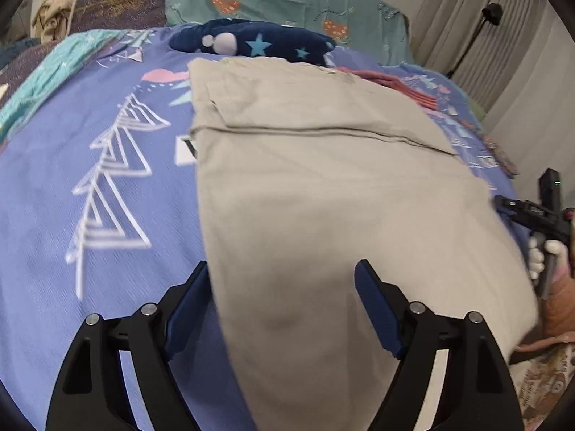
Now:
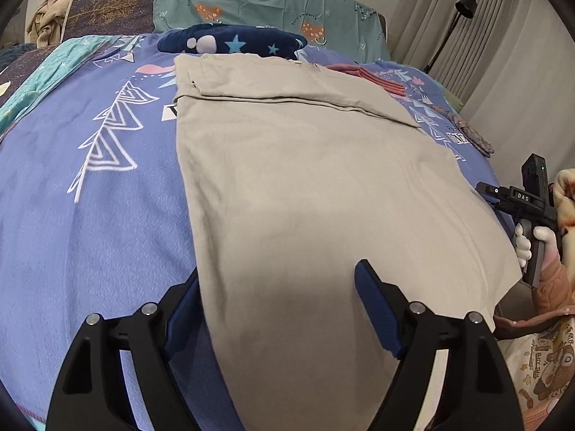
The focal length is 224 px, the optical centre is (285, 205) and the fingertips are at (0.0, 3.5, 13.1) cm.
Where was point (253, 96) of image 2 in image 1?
[292, 127]
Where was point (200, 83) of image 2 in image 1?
[223, 105]
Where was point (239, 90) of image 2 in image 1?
[272, 116]
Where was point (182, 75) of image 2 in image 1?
[200, 91]
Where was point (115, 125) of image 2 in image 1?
[115, 168]
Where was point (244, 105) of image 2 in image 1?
[281, 140]
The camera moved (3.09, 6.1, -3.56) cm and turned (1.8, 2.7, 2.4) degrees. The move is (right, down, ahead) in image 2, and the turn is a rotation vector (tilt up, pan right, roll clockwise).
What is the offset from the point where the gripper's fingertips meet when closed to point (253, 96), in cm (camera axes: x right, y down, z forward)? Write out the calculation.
Match in image 1: (292, 127)
Lens distortion: too large to triangulate
Depth by eye: about 23.9 cm
Right of the camera: about -3.8 cm
Down from the camera: about -12.7 cm
From the fingertips = (right, down, depth) - fingertips = (-3.8, -12.7, 23.9) - (0.0, 3.5, 13.1) = (-3.8, -16.2, 10.8) cm
Between the fingers? no
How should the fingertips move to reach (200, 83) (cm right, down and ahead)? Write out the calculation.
Match in image 1: (223, 105)
Lens distortion: too large to triangulate
Depth by eye: about 23.0 cm
Right of the camera: about -10.4 cm
Down from the camera: about -14.8 cm
From the fingertips = (right, down, depth) - fingertips = (-10.4, -14.8, 23.0) - (0.0, 3.5, 13.1) = (-10.4, -18.3, 9.9) cm
Between the fingers? no
